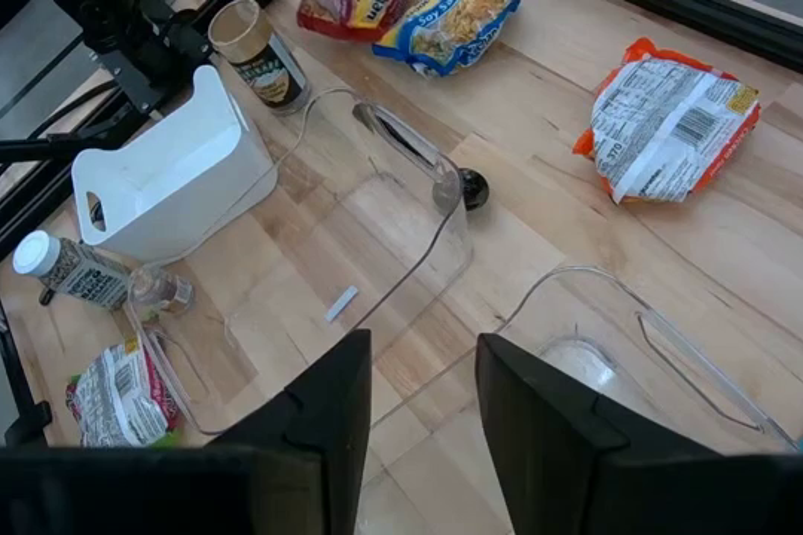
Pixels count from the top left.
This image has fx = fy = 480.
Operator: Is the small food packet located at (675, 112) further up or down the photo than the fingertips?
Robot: up
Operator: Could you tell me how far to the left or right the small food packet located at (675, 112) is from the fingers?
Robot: right by 20.9 cm
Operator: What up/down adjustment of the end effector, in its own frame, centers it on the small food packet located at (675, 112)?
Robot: up by 4.1 cm
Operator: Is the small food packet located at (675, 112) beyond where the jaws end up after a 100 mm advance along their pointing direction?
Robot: yep
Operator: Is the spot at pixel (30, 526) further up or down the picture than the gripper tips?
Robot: down
